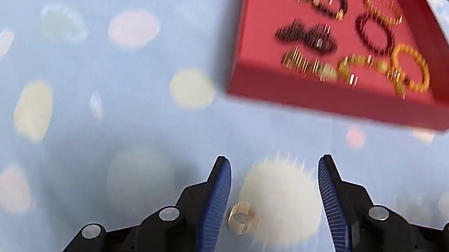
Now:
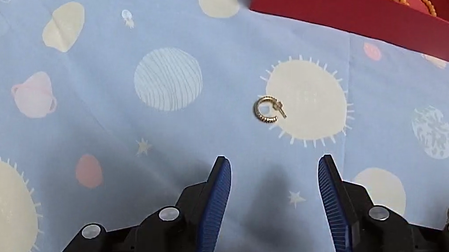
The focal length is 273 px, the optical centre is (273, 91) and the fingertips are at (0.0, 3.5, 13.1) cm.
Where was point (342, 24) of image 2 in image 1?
[325, 111]
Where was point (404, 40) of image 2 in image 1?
[391, 120]
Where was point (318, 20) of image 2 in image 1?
[300, 103]
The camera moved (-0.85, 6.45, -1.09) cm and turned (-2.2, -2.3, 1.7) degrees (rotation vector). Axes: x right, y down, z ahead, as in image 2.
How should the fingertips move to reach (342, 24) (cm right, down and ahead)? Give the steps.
Same point in image 1: (325, 111)
Lens distortion: small
Without the rotation = (325, 111) rotated by (2.2, 2.3, -1.7) degrees = (337, 99)
Parallax in y = 99 - 24 = 75 px
Pixels from centre = 99 - 91 = 8 px
Depth = (focal length * move down - pixels from centre * move ahead) / parallax = (273 * 6.45 - 8 * (-1.09)) / 75 = (1760.85 - (-8.72)) / 75 = 1769.57 / 75 = 23.6 cm
Right of the camera ≈ 6.3 cm
Down from the camera ≈ -6.1 cm
From the fingertips = (right, down, depth) - fingertips = (6.3, -6.1, 23.6) - (0.0, 3.5, 13.1) = (6.3, -9.6, 10.5) cm
Would closing now pinch that exact spot? no
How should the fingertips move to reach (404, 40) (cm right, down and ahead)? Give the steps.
Same point in image 1: (391, 120)
Lens distortion: too large to triangulate
Depth ≈ 24.0 cm
Right of the camera ≈ 12.7 cm
Down from the camera ≈ -5.0 cm
From the fingertips = (right, down, depth) - fingertips = (12.7, -5.0, 24.0) - (0.0, 3.5, 13.1) = (12.7, -8.5, 10.9) cm
Would closing now pinch that exact spot? no
